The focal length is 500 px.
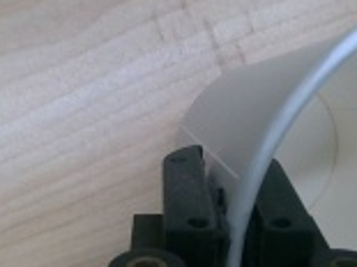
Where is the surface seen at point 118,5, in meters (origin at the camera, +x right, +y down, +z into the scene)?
(-0.024, -0.050, 0.201)

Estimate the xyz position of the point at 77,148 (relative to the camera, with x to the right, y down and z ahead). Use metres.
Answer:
(-0.040, 0.006, 0.195)

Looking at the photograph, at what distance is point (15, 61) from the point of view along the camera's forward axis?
19.6 centimetres

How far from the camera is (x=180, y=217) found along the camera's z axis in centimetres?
8.3

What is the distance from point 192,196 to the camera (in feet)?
0.294

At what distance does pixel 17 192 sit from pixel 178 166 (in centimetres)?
10.6

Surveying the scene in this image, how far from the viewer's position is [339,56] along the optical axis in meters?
0.078

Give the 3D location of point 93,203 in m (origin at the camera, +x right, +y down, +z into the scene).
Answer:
(-0.034, 0.028, 0.194)

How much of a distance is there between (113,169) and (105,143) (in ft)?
0.035

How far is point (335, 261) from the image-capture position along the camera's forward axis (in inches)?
2.94

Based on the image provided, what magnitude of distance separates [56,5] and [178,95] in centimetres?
6.0

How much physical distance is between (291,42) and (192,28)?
40 millimetres

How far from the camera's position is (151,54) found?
0.658 ft

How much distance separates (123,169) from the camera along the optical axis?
0.196m

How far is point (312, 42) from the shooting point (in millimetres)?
206

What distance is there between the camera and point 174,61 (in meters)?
0.201

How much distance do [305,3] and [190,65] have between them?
0.054 meters

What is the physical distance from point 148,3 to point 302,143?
83 millimetres
